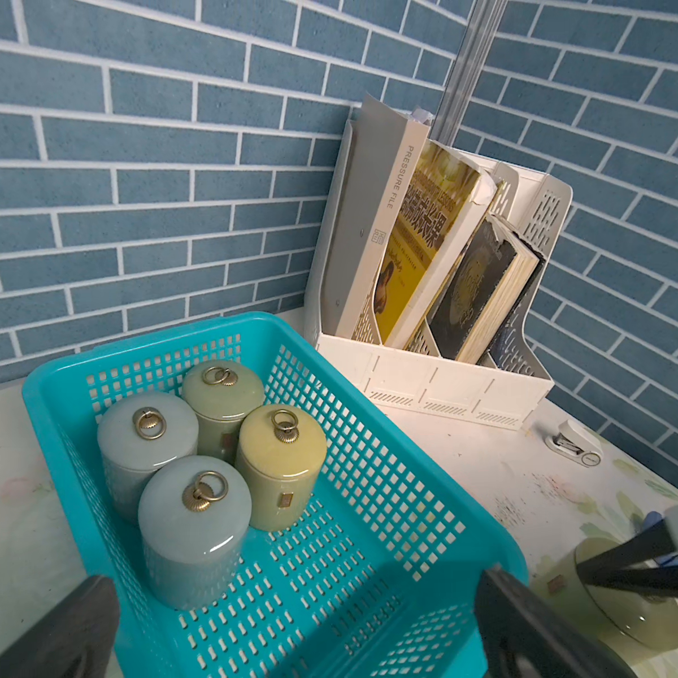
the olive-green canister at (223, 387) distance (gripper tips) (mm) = 275
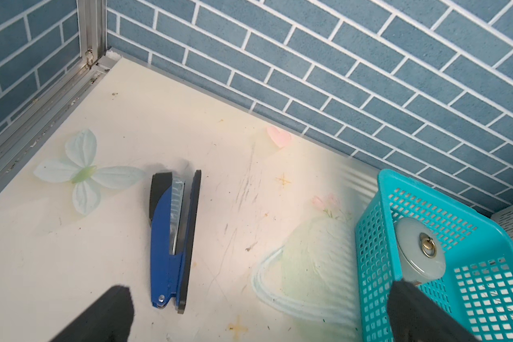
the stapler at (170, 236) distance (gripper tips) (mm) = 246
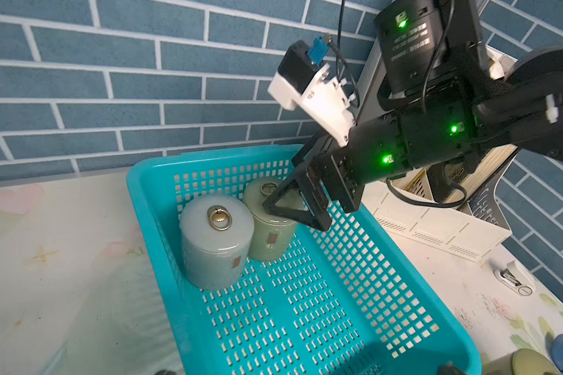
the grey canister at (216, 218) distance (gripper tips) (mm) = 225
